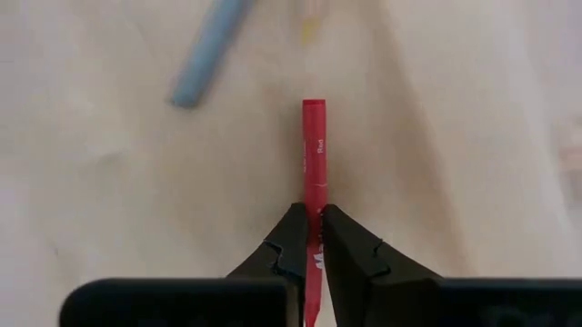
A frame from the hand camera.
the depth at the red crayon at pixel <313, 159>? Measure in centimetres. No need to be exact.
around 10 cm
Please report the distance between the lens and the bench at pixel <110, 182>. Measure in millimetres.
around 110 mm
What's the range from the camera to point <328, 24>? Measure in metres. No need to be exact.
around 0.10 m
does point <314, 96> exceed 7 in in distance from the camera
no
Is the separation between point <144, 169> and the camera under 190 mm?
yes
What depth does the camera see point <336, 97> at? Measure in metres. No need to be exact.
around 0.10 m
